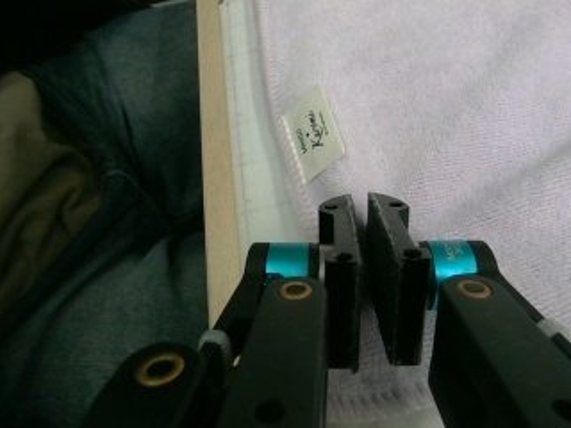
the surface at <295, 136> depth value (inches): 5.4
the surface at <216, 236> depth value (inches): 5.6
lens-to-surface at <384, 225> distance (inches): 3.4
